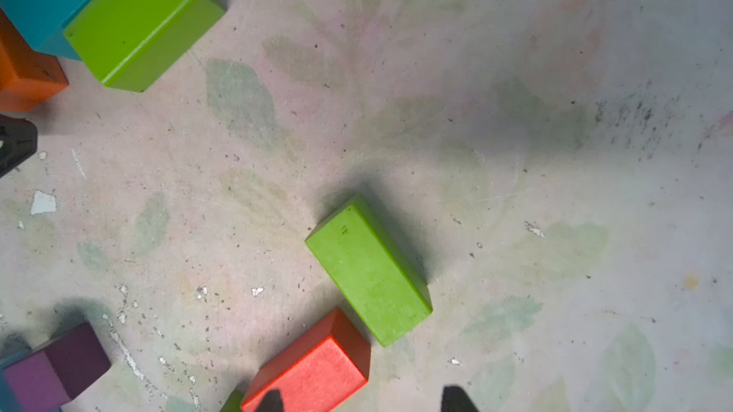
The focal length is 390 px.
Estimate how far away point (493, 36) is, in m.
0.191
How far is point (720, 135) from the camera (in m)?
0.189
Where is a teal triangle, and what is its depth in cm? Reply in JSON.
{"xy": [41, 8], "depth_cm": 17.5}
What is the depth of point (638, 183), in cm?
19.5
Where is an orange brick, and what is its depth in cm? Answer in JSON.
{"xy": [7, 78], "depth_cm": 18.0}
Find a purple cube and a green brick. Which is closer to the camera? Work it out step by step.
Purple cube: at (60, 368), depth ≈ 20.0 cm
Green brick: at (156, 8), depth ≈ 17.1 cm
Compare the depths: 17.1 < 20.0
Answer: green brick
